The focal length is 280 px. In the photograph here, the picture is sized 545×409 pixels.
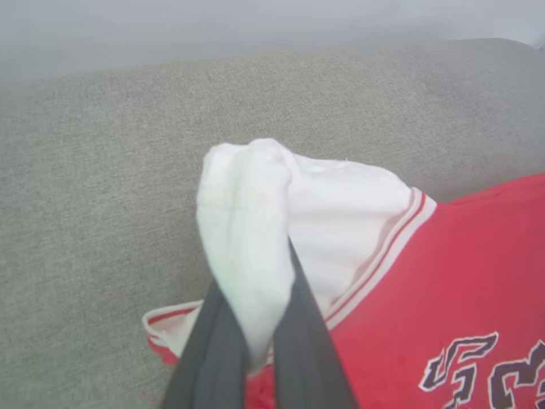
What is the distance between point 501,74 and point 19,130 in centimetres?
58.1

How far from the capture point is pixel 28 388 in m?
0.148

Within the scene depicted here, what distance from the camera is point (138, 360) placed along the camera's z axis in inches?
6.51

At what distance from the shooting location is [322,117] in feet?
0.874

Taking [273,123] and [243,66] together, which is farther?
[243,66]

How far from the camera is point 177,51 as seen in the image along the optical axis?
39.7cm

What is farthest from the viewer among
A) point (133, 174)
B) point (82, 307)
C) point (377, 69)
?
point (377, 69)

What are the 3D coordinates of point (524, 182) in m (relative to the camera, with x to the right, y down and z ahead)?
(0.266, -0.024, 0.282)

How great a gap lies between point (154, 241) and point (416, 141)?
26.4 centimetres

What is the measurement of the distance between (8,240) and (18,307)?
43 millimetres

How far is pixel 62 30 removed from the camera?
0.317 m

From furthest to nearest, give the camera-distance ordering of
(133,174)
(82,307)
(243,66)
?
(243,66)
(133,174)
(82,307)

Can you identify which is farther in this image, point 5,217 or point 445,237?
point 445,237

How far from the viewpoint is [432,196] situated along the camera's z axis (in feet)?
0.856

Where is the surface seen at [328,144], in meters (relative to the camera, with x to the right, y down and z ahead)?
(0.052, -0.055, 0.255)

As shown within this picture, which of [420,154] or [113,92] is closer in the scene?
[113,92]

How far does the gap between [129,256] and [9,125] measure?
141mm

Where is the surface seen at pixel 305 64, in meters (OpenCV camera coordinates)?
(0.036, -0.154, 0.298)

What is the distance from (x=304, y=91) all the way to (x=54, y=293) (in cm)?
26.0

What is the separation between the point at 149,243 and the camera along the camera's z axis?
18.9cm

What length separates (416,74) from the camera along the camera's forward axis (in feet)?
1.100

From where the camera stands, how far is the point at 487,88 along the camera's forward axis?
0.363 metres
